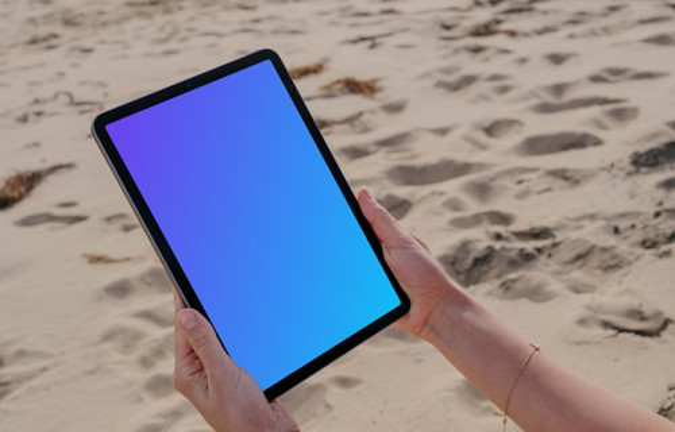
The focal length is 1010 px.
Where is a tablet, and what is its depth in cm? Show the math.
Location: (254, 218)
Endpoints: (168, 88), (340, 353)
Apparent size = sqrt((340 - 168)**2 + (353 - 88)**2) = 316 px
Physical size ~ 24.3 cm
Depth = focal length * physical size / apparent size = 1010 * 24.3 / 316 = 77.7 cm
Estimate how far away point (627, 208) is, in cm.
111.6
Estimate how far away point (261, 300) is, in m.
0.768
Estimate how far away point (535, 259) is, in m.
1.061
